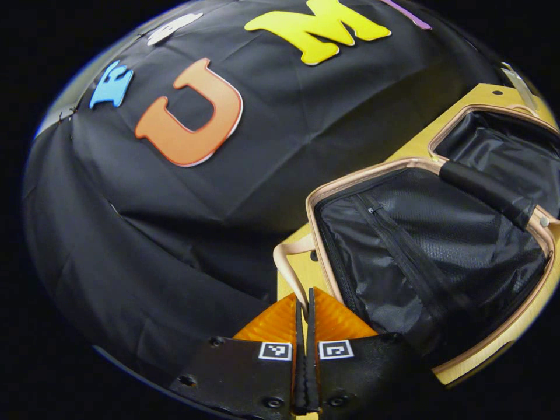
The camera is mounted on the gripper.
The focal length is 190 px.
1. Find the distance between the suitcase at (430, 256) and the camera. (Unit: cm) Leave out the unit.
14.9
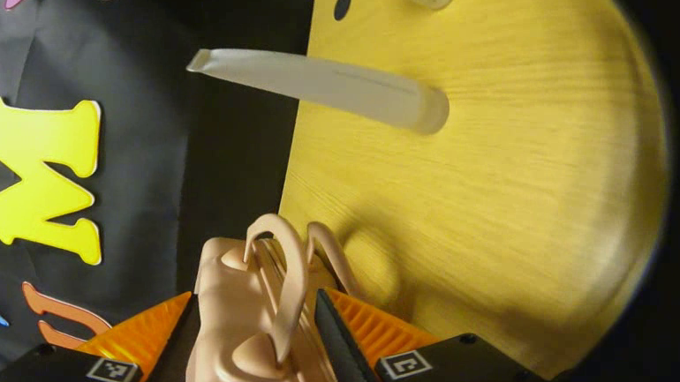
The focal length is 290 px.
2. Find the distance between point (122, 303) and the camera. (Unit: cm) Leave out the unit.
41.0
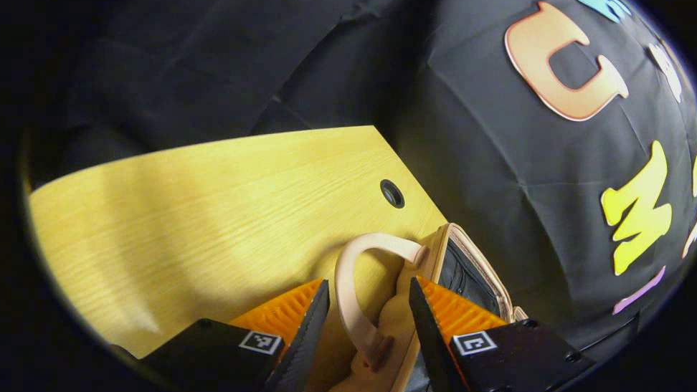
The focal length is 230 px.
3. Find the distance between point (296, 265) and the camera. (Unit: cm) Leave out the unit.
17.0
